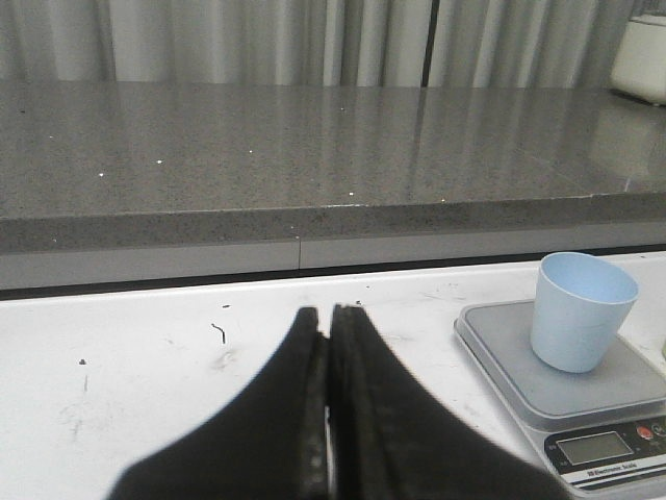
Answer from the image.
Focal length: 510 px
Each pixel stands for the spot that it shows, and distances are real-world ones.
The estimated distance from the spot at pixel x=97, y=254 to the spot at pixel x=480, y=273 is 45.4cm.
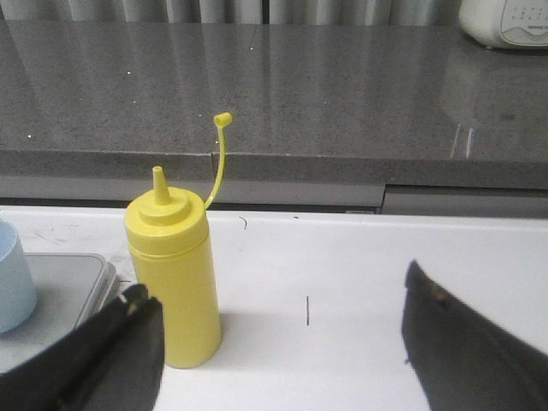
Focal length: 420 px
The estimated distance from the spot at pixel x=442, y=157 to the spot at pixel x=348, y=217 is 13.8cm.
